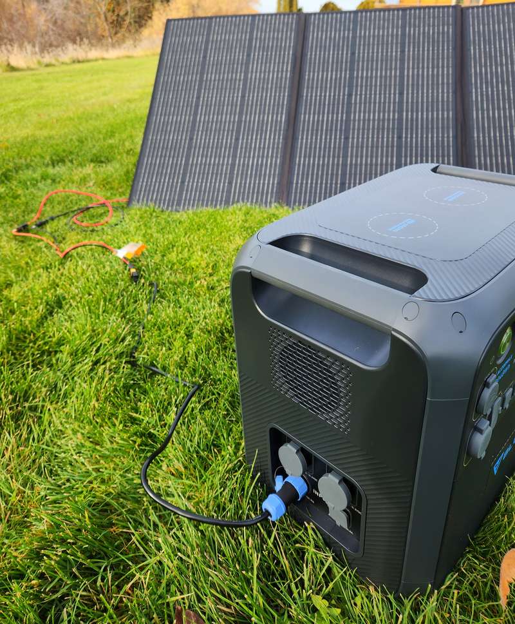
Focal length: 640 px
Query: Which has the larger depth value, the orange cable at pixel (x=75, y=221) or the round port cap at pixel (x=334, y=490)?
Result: orange cable
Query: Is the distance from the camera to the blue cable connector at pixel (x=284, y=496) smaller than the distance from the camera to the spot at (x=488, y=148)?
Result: yes
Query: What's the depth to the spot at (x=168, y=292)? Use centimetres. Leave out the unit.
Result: 177.6
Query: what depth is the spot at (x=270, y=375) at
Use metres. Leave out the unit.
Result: 0.978
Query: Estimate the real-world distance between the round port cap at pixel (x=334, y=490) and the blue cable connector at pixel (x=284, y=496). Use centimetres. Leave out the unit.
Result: 10.4
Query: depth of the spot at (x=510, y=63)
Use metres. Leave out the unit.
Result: 2.231
